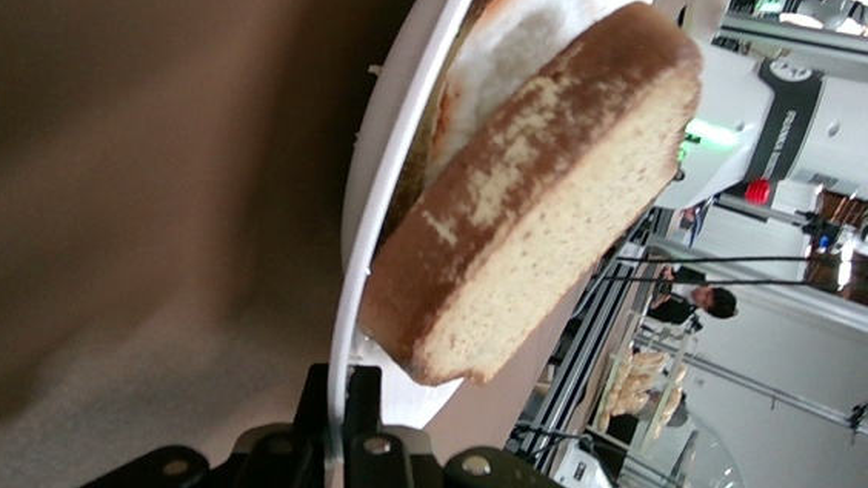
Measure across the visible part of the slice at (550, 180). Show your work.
Physical size: about 10.0 cm
Opposite edges: (392, 355), (683, 35)
Size in the image = sqrt((683 - 392)^2 + (355 - 35)^2) = 433 px
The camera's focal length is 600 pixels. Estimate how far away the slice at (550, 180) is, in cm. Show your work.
Depth = focal length * physical size / size in the image = 600 * 10.0 / 433 = 13.9 cm
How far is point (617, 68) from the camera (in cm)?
13.3
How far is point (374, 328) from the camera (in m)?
0.136
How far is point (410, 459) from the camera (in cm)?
11.9
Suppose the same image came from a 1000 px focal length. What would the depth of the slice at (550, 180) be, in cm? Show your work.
Depth = focal length * physical size / size in the image = 1000 * 10.0 / 433 = 23.1 cm
